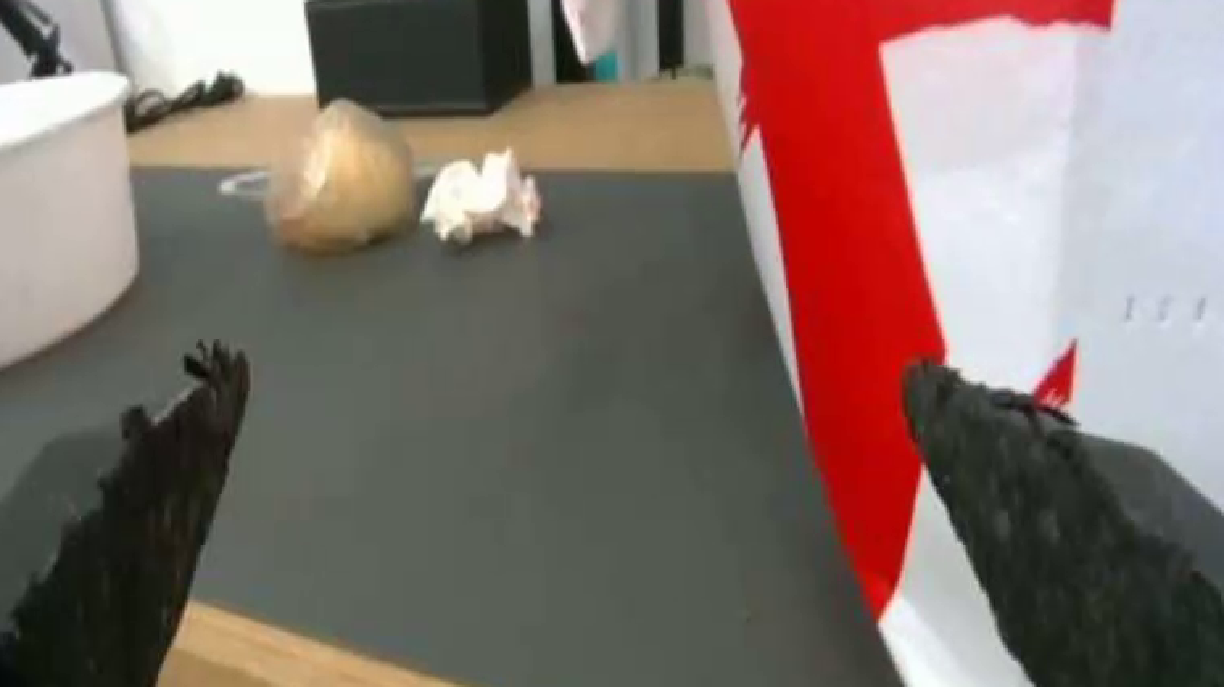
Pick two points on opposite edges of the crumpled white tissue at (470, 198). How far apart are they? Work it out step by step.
Actual size ≈ 7.1 cm
Edge pixels: (423, 205), (538, 190)
Size in the image = sqrt((538 - 423)^2 + (205 - 190)^2) = 116 px
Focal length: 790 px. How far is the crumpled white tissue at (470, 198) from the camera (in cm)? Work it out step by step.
Depth = focal length * actual size / size in the image = 790 * 7.1 / 116 = 48.4 cm
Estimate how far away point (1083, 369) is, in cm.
13.9
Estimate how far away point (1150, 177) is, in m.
0.127
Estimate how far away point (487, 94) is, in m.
0.766
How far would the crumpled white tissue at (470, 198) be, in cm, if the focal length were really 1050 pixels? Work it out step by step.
Depth = focal length * actual size / size in the image = 1050 * 7.1 / 116 = 64.3 cm
